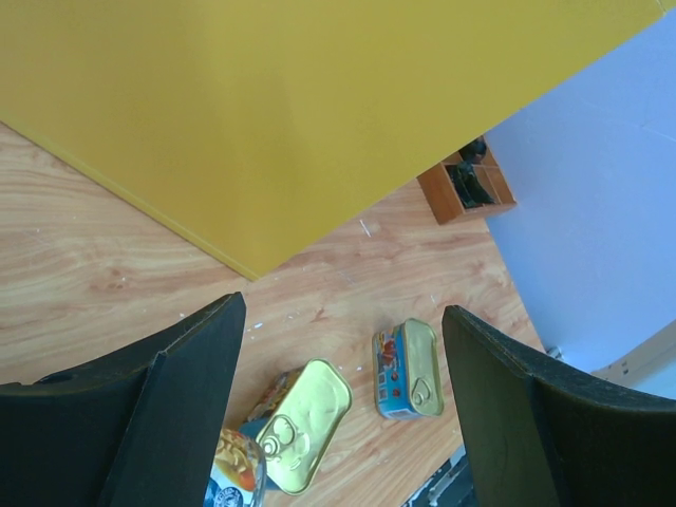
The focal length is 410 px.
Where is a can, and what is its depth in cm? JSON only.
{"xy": [409, 393], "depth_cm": 40.2}
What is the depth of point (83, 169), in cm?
31.3
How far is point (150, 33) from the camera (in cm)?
21.9
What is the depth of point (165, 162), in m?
0.29
